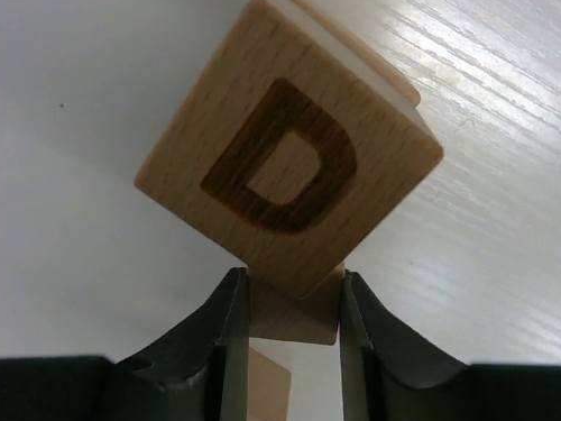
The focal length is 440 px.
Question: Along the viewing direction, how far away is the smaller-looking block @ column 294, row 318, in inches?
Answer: 5 inches

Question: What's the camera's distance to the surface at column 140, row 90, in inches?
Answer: 6 inches

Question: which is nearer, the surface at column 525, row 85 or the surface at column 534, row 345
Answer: The surface at column 525, row 85

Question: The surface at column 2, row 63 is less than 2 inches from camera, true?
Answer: No

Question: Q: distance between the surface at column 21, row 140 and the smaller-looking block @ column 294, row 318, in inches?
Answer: 4 inches

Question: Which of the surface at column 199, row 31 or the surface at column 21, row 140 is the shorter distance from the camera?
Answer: The surface at column 199, row 31

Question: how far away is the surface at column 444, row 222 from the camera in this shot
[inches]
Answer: 6 inches

